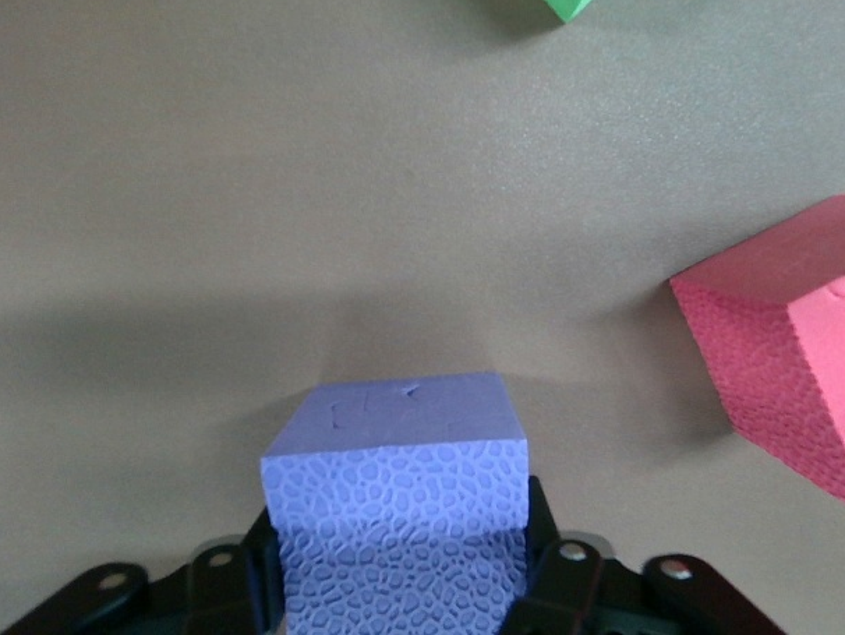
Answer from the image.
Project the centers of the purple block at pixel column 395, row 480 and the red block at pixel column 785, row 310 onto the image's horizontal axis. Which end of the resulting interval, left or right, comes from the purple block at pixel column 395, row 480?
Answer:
left
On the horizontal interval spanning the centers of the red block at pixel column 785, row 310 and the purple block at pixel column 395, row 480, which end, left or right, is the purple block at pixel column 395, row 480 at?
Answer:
left
